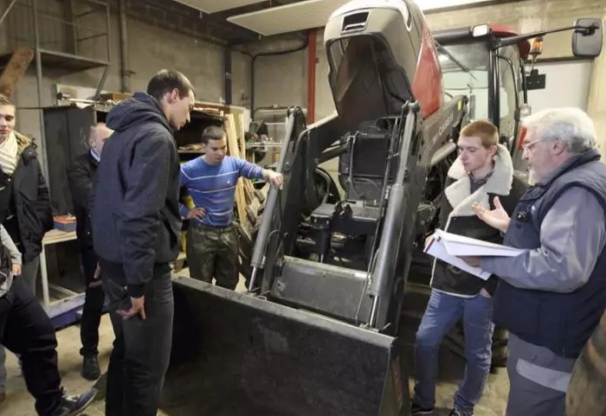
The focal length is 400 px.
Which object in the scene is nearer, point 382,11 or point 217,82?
point 382,11

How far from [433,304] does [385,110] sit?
1.13m

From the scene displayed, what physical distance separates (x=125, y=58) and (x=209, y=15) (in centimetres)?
178

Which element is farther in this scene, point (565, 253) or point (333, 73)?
point (333, 73)

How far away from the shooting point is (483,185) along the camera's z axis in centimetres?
189

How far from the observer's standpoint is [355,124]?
2.50 m

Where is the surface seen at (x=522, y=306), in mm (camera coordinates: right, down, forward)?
(774, 348, 1406)

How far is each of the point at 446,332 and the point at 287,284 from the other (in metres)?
0.86

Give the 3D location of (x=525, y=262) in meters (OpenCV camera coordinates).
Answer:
(0.73, 0.18, 1.30)

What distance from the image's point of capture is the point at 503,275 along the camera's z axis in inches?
53.8

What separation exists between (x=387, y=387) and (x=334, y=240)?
1.05m

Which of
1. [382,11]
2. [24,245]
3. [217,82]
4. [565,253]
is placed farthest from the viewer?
[217,82]

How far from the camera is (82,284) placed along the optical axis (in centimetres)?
380

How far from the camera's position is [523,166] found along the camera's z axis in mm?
3307

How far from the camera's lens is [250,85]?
8.37 m

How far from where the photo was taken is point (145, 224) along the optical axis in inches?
58.9

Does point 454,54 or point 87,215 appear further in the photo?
point 454,54

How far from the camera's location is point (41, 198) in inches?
97.5

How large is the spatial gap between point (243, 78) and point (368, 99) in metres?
6.40

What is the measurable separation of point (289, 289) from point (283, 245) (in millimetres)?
277

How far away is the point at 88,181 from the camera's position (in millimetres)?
2610

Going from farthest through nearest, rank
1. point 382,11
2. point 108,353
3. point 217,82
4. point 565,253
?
1. point 217,82
2. point 108,353
3. point 382,11
4. point 565,253

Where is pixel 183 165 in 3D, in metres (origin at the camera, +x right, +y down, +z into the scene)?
(-0.85, -0.30, 2.84)
